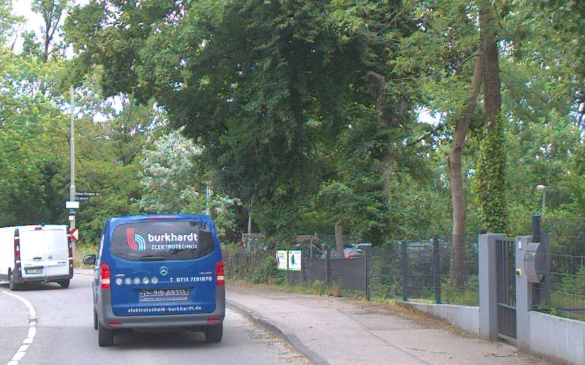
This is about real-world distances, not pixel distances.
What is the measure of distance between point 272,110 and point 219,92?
6930 mm

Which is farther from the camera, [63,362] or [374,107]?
[374,107]

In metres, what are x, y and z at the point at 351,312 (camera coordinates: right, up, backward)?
(1.04, -2.20, -18.08)

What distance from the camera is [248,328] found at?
1676 cm

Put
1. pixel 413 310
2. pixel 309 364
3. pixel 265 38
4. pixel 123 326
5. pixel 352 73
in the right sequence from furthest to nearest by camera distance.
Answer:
pixel 352 73, pixel 265 38, pixel 413 310, pixel 123 326, pixel 309 364

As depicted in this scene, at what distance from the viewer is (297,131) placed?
88.9 ft

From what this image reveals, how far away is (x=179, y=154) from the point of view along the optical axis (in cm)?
4823

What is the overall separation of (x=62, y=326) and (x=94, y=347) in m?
3.80

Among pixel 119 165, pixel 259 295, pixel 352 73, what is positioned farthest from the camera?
pixel 119 165

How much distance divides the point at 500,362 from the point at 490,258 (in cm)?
253

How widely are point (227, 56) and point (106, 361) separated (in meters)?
16.3

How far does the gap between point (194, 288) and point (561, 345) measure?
494 centimetres

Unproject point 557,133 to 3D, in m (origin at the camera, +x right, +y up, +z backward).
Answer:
(14.94, 2.64, -59.41)

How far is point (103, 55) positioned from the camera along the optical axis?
99.4ft

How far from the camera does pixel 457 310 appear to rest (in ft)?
52.1

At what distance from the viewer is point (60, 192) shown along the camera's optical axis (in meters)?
54.6

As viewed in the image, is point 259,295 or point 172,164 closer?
point 259,295

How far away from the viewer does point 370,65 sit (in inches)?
1012

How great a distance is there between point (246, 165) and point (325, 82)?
12.2 ft

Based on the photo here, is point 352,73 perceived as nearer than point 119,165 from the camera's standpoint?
Yes

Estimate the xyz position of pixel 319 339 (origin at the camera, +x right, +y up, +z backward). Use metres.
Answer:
(0.37, -2.08, -14.12)

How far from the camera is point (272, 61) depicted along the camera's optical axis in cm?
2516

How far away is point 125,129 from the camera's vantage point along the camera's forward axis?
2540 inches
